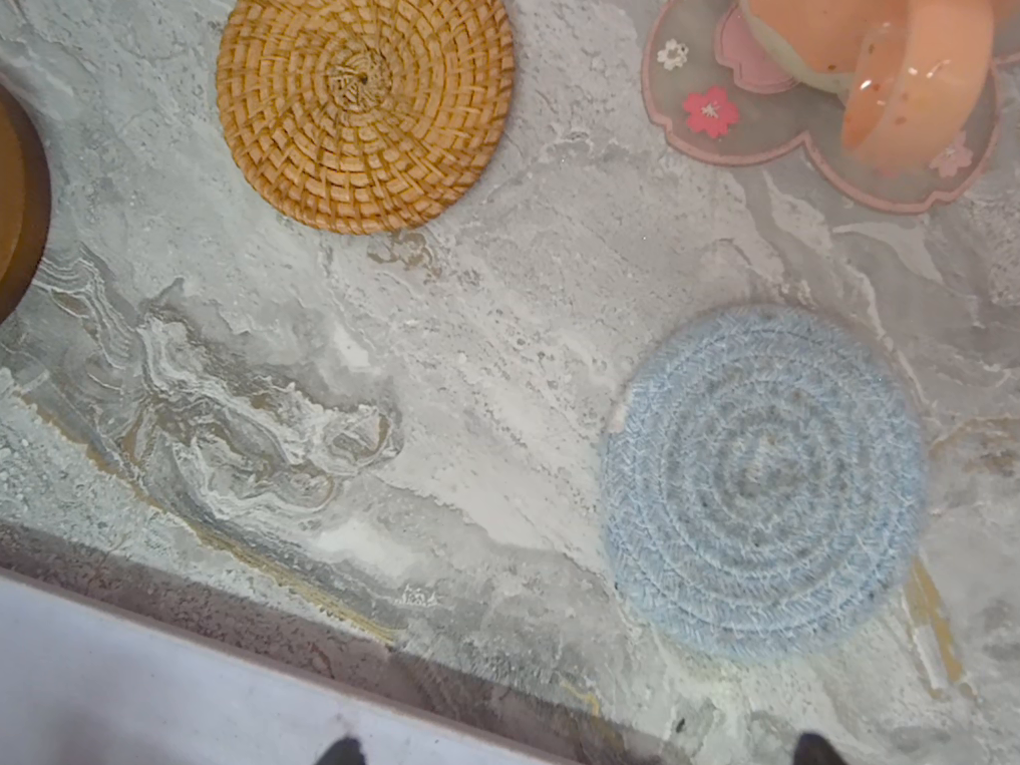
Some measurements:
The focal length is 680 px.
Is the gripper opening of 5 cm too narrow to fit around the grey-blue coaster at pixel (764,469)? (Y/N) -> Y
Horizontally in the photo, is the path from the grey-blue coaster at pixel (764,469) to the rattan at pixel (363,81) to the right or to the left? -> left
To bring the grey-blue coaster at pixel (764,469) over to the pink flower coaster at pixel (731,110), does the robot need to move it down or up in the image? -> up
Looking at the picture, would you say the pink flower coaster at pixel (731,110) is left or right of the rattan? -> right
Answer down or up: on screen, which way is the rattan from the grey-blue coaster at pixel (764,469)? -> up
